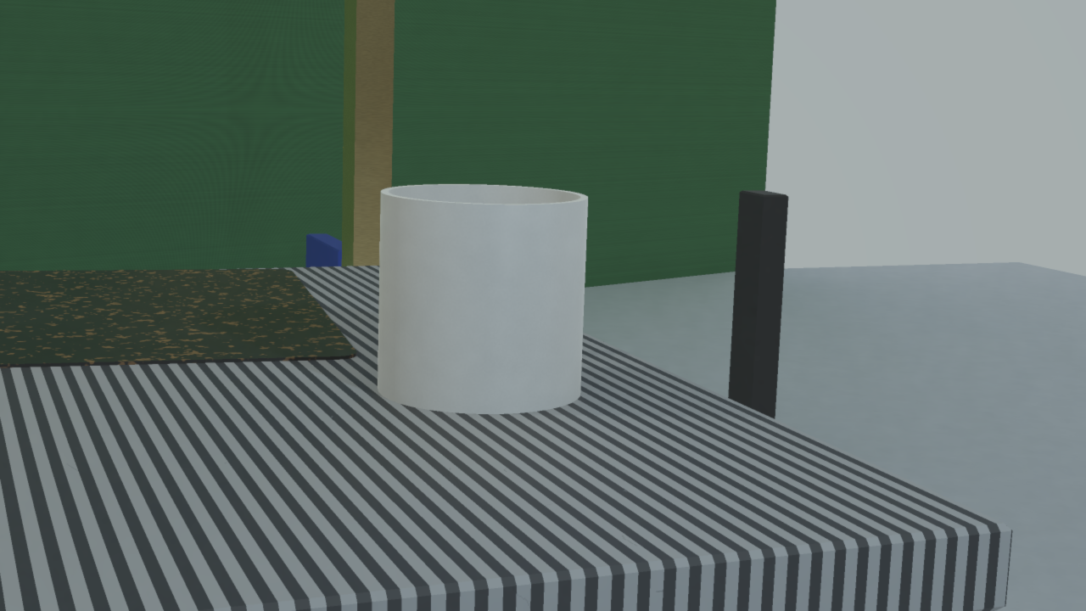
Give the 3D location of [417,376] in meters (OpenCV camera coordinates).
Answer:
(-0.049, 0.028, 0.585)

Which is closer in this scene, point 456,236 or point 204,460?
point 204,460

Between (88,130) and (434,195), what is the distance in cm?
370.5

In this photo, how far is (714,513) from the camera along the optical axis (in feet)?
1.523

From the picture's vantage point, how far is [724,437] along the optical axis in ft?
1.831

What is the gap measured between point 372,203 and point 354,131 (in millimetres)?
123

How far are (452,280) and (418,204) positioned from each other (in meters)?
0.032

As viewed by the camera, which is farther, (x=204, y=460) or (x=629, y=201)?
(x=629, y=201)

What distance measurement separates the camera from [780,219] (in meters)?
3.057

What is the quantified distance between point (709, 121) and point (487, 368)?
208.26 inches

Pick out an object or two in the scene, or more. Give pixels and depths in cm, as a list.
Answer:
- mug [481,297]: 57.3 cm

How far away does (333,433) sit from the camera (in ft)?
1.788

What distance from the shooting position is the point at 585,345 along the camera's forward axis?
724mm

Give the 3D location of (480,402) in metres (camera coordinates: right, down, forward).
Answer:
(-0.024, 0.038, 0.580)

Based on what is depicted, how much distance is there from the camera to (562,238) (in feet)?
1.917

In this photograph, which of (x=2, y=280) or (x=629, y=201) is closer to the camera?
(x=2, y=280)

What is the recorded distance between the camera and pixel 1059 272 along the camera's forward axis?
6.294m

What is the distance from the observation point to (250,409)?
57.6 centimetres
